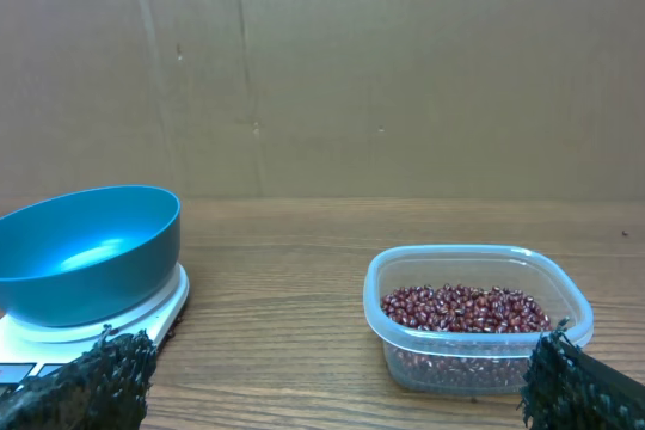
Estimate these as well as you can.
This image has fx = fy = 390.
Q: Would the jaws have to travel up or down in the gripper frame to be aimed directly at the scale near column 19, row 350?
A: down
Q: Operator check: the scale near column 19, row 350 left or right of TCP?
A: left
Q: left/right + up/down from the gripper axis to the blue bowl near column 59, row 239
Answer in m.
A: 0.291m to the left; 0.115m down
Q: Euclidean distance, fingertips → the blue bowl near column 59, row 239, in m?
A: 0.413m
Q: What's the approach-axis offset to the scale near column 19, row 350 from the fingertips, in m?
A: 0.165m
